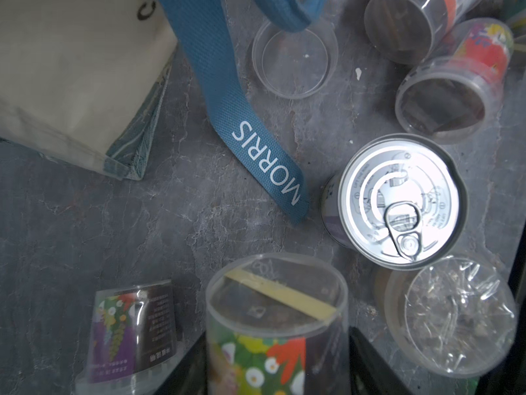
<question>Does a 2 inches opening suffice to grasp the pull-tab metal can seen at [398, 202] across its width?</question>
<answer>no</answer>
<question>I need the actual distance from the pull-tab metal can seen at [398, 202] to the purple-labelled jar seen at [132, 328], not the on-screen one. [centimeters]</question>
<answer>20.5</answer>
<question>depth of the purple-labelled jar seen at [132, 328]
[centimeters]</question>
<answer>16.5</answer>
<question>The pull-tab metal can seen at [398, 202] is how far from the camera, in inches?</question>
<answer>5.3</answer>
